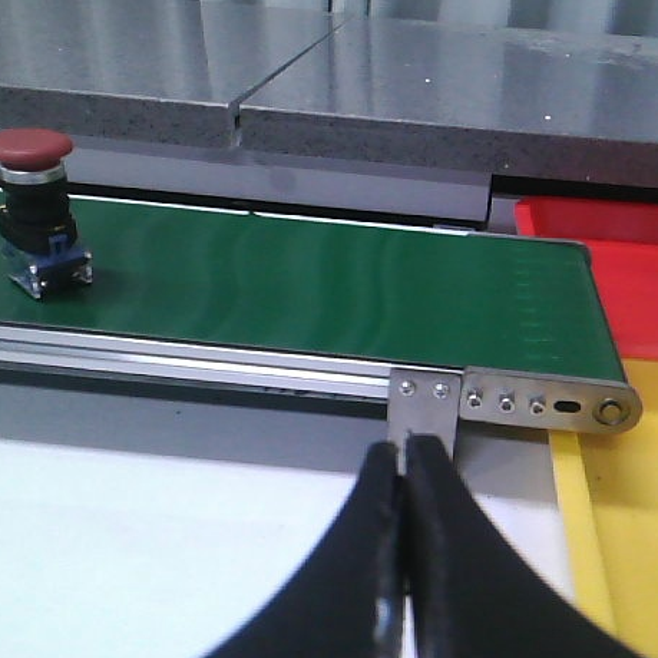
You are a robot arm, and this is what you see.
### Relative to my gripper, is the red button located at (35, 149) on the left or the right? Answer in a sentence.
Measured against the claw, the red button located at (35, 149) lies left.

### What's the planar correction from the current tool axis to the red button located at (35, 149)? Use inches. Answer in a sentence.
Aligning the claw with the red button located at (35, 149) in the gripper's frame takes 6.7 in to the left and 0.9 in up.

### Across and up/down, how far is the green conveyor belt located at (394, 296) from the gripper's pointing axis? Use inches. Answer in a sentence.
Aligning the claw with the green conveyor belt located at (394, 296) in the gripper's own frame takes 0.3 in to the left and 2.3 in down.

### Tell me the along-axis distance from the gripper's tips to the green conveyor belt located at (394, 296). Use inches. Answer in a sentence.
In the gripper's forward direction, the gap from the tips to the green conveyor belt located at (394, 296) measures 10.1 in.

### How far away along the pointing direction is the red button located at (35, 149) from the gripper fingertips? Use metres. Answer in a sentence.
The approach-axis offset between the TCP and the red button located at (35, 149) is 0.228 m.

